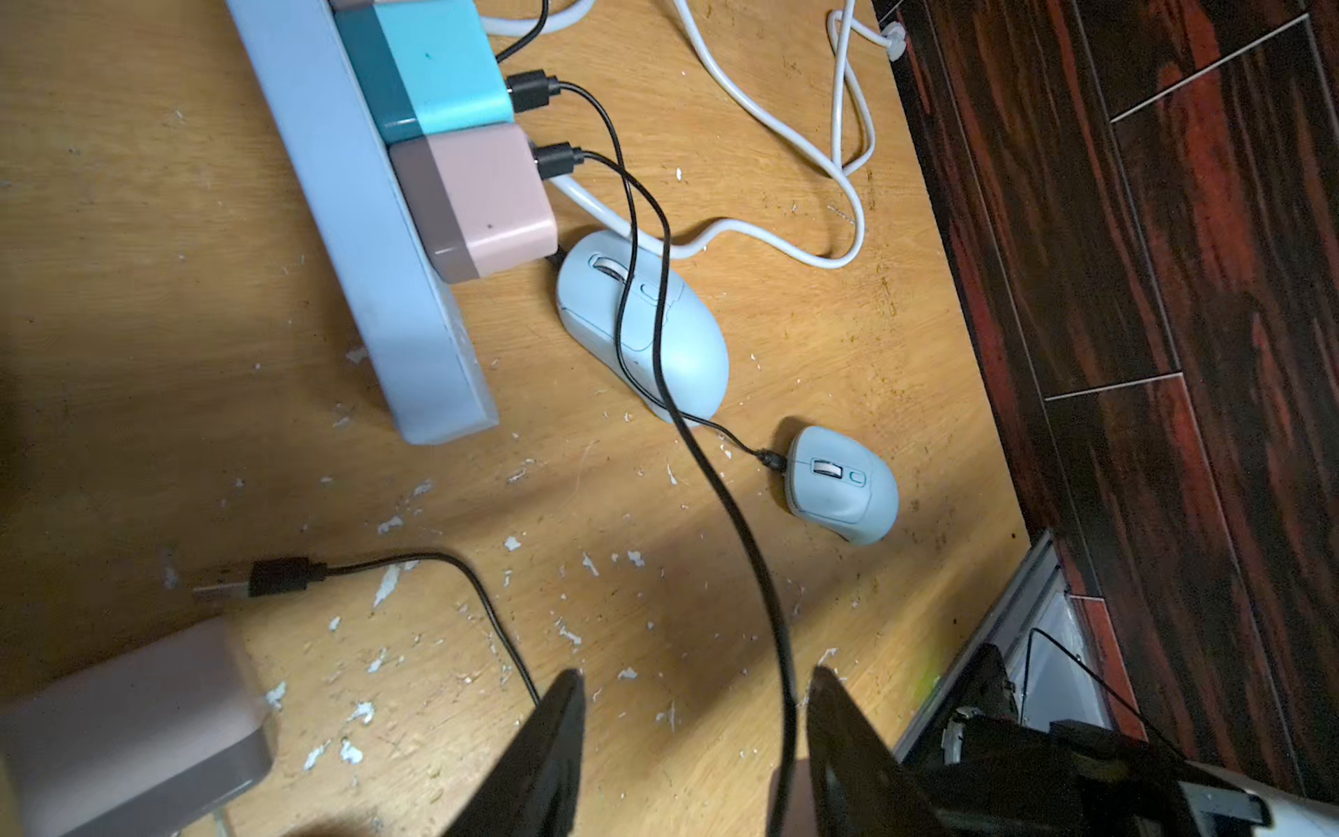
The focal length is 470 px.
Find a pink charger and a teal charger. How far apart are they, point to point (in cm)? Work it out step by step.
Pink charger: at (471, 187), depth: about 15.8 cm
Teal charger: at (420, 54), depth: about 15.4 cm
Difference across the image: about 4.2 cm
Depth difference = 15.8 - 15.4 = 0.4 cm
Straight-line distance = sqrt(difference across the image^2 + depth difference^2) = sqrt(4.2^2 + 0.4^2) = 4.2 cm
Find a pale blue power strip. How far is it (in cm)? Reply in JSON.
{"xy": [402, 303], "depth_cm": 14.9}
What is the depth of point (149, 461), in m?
0.143
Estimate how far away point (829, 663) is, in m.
0.305
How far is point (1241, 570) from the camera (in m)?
0.435
